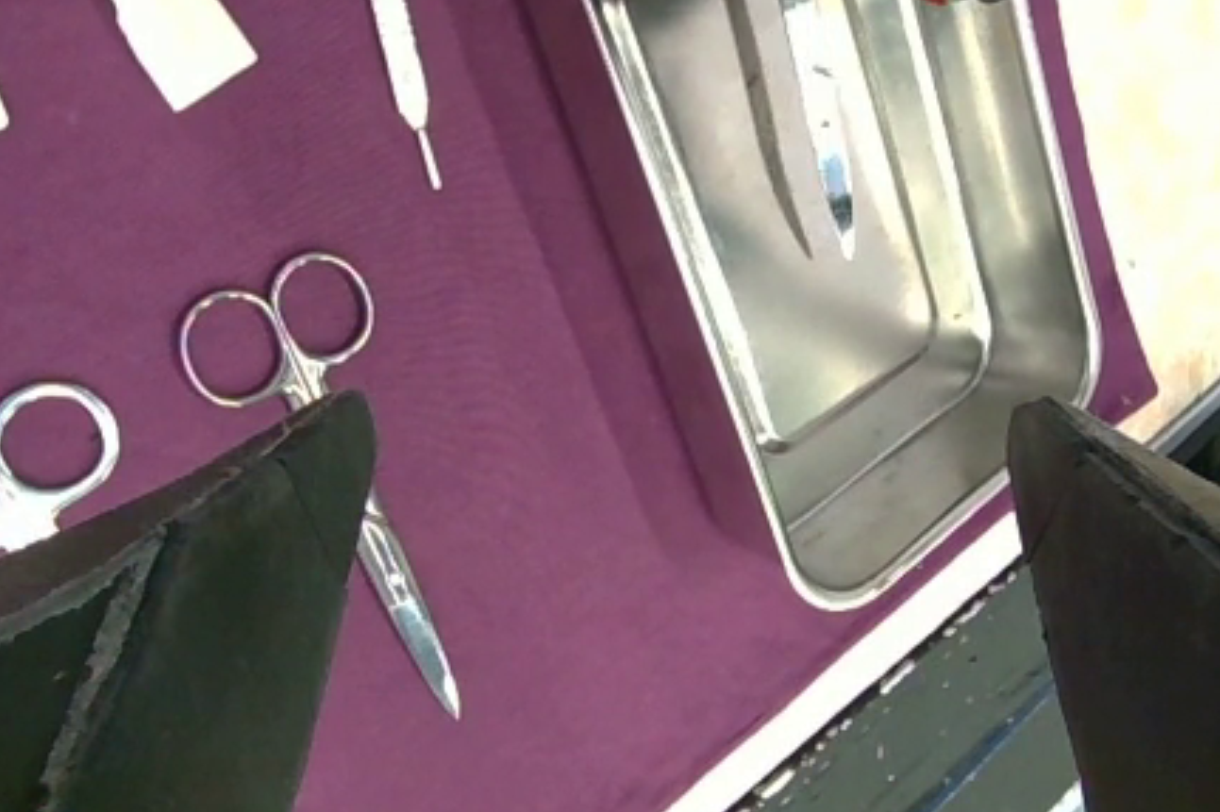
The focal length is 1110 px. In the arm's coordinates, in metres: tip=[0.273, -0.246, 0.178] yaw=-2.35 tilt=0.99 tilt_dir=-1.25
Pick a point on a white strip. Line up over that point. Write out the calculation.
White strip: pixel (191, 43)
Where the gripper would land: (342, 343)
Error right in the image ≈ -0.037 m
Error up in the image ≈ 0.073 m
Image right, in the arm's axes = (cos(yaw), sin(yaw)) = (cos(-2.35), sin(-2.35)) = (-0.703, -0.711)
Image up, in the arm's axes = (-sin(yaw), cos(yaw)) = (0.711, -0.703)
Move = error right · image right + error up · image up = -0.037 · (-0.703, -0.711) + 0.073 · (0.711, -0.703) = (0.078, -0.025) m
Goal = tip + move = (0.273, -0.246) + (0.078, -0.025) = (0.351, -0.271) m
Length of the move = √(0.078² + (-0.025)²) = 0.082 m
Lined up before the move (within 0.02 m)? 0.082 ≥ 0.02, so no
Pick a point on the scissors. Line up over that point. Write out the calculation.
Scissors: pixel (21, 510)
Where the gripper would land: (342, 343)
Error right in the image ≈ -0.074 m
Error up in the image ≈ -0.033 m
Image right, in the arm's axes = (cos(yaw), sin(yaw)) = (cos(-2.35), sin(-2.35)) = (-0.703, -0.711)
Image up, in the arm's axes = (-sin(yaw), cos(yaw)) = (0.711, -0.703)
Move = error right · image right + error up · image up = -0.074 · (-0.703, -0.711) + (-0.033) · (0.711, -0.703) = (0.029, 0.076) m
Goal = tip + move = (0.273, -0.246) + (0.029, 0.076) = (0.302, -0.170) m
Length of the move = √(0.029² + 0.076²) = 0.081 m
Lined up before the move (within 0.02 m)? 0.081 ≥ 0.02, so no
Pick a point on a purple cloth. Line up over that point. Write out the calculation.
Purple cloth: pixel (624, 643)
Where the gripper would land: (342, 343)
Error right in the image ≈ 0.088 m
Error up in the image ≈ -0.100 m
Image right, in the arm's axes = (cos(yaw), sin(yaw)) = (cos(-2.35), sin(-2.35)) = (-0.703, -0.711)
Image up, in the arm's axes = (-sin(yaw), cos(yaw)) = (0.711, -0.703)
Move = error right · image right + error up · image up = 0.088 · (-0.703, -0.711) + (-0.100) · (0.711, -0.703) = (-0.133, 0.008) m
Goal = tip + move = (0.273, -0.246) + (-0.133, 0.008) = (0.140, -0.238) m
Length of the move = √((-0.133)² + 0.008²) = 0.133 m
Lined up before the move (within 0.02 m)? 0.133 ≥ 0.02, so no
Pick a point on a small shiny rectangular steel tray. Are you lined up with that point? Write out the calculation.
Small shiny rectangular steel tray: pixel (844, 383)
Where the gripper would land: (342, 343)
Error right in the image ≈ 0.179 m
Error up in the image ≈ -0.024 m
Image right, in the arm's axes = (cos(yaw), sin(yaw)) = (cos(-2.35), sin(-2.35)) = (-0.703, -0.711)
Image up, in the arm's axes = (-sin(yaw), cos(yaw)) = (0.711, -0.703)
Move = error right · image right + error up · image up = 0.179 · (-0.703, -0.711) + (-0.024) · (0.711, -0.703) = (-0.143, -0.110) m
Goal = tip + move = (0.273, -0.246) + (-0.143, -0.110) = (0.130, -0.356) m
Length of the move = √((-0.143)² + (-0.110)²) = 0.180 m
Lined up (within 0.02 m)? 0.180 ≥ 0.02, so no
